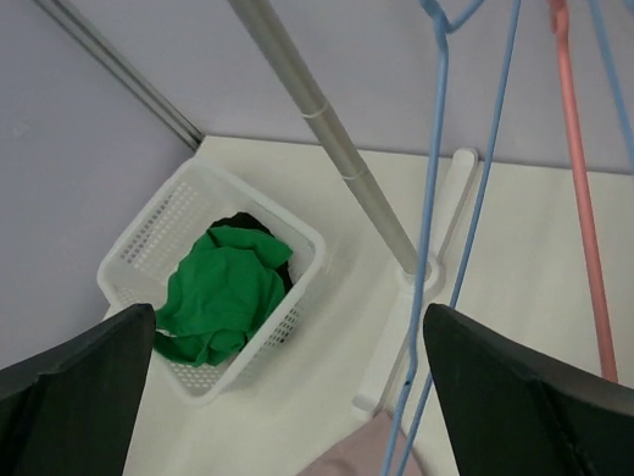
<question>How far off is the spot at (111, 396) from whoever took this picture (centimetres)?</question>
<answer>11.0 cm</answer>
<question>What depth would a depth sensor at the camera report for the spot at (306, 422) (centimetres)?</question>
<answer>58.9 cm</answer>
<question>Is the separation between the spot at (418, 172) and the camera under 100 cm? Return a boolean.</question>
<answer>true</answer>
